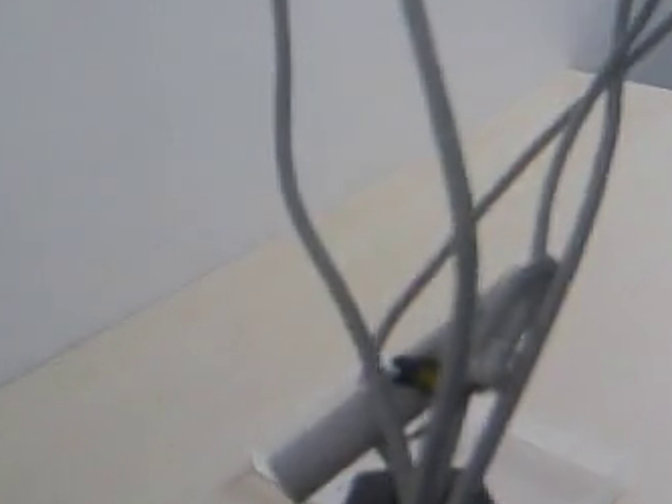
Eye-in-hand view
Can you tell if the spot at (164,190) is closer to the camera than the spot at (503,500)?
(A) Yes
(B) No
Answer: B
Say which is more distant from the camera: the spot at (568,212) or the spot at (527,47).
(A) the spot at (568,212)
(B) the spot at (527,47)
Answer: B
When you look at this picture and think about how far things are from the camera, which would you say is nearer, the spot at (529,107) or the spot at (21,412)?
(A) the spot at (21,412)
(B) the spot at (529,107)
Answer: A
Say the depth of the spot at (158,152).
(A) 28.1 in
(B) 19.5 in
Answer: A
